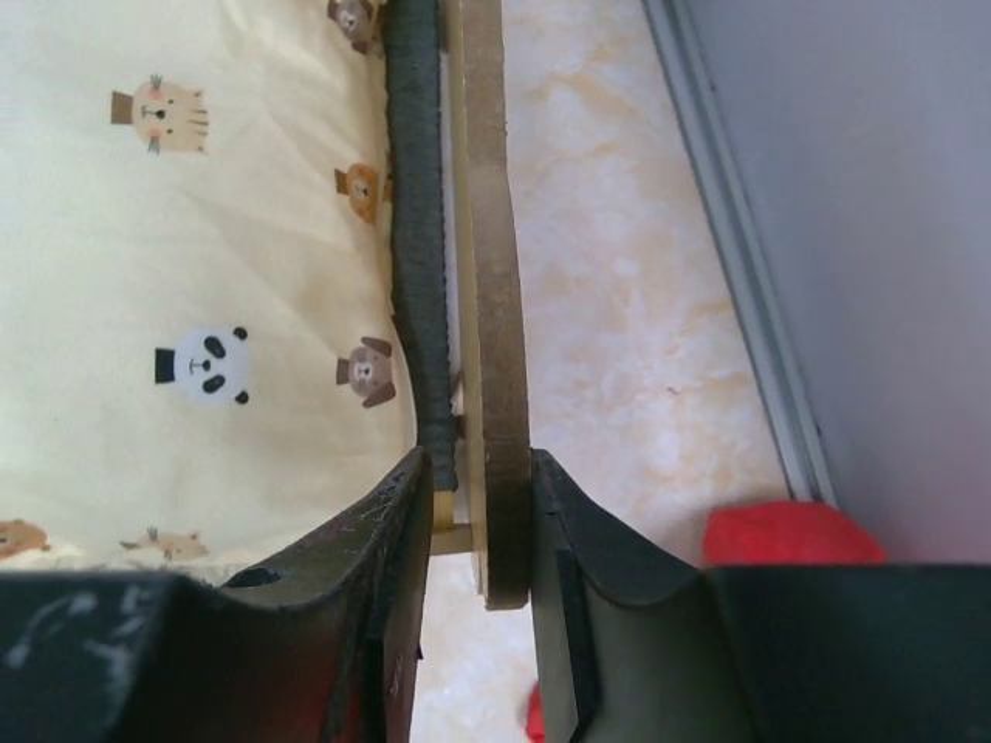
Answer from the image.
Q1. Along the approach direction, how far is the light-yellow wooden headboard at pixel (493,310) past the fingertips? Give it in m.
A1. 0.014

